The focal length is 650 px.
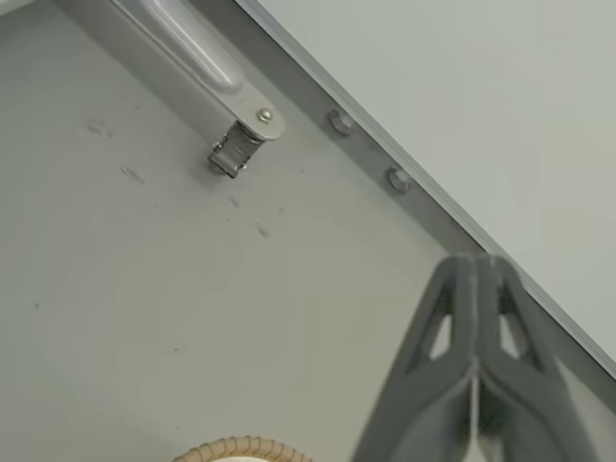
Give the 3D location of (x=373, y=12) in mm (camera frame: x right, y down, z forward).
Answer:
(68, -222, 657)

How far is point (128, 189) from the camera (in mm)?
616

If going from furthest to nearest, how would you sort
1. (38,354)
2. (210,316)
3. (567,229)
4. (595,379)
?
1. (595,379)
2. (567,229)
3. (210,316)
4. (38,354)

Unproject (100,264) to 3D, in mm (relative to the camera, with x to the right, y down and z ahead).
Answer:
(-163, 27, 570)

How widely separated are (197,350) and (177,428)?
0.069 metres

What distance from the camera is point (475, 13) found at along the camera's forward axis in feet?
2.007

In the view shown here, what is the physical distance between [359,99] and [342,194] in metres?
0.114

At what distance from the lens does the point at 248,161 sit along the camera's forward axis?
0.711 meters

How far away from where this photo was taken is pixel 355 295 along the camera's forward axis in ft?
2.330

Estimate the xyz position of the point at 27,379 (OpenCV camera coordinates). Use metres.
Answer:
(-0.192, 0.104, 0.500)

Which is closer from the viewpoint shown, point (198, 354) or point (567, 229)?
point (198, 354)

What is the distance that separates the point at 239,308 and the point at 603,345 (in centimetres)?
49.3

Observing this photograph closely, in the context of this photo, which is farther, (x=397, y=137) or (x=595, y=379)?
(x=595, y=379)

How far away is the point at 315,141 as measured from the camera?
2.584 ft

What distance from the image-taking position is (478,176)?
2.369 feet

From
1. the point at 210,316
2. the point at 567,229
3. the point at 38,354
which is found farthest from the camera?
the point at 567,229

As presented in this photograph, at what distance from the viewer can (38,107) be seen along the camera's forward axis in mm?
606

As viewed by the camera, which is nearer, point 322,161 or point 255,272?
point 255,272

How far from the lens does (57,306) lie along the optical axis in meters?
0.535

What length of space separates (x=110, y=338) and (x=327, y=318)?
0.704 ft

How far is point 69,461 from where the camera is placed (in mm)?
488

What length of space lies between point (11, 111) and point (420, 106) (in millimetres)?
379

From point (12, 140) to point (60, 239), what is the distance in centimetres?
9.2
